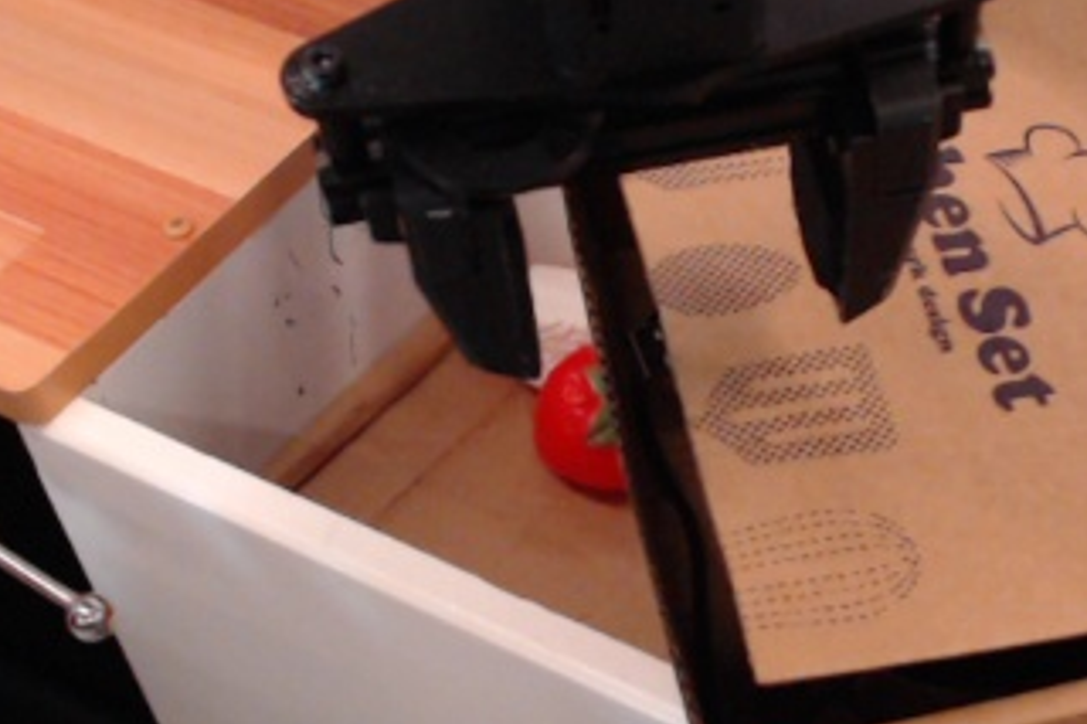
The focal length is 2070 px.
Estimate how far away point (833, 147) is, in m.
0.307
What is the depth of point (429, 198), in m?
0.292
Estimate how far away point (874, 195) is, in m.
0.315
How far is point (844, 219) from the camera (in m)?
0.320
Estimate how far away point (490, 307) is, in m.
0.315
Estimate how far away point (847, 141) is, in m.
0.304
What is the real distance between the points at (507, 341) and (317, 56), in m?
0.058
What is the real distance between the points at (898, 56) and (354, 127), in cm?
7.9
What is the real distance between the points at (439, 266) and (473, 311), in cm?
1.4
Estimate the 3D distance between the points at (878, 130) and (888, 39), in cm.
1.4
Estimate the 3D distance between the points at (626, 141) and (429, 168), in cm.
3.0
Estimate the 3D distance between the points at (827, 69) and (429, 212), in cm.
6.3
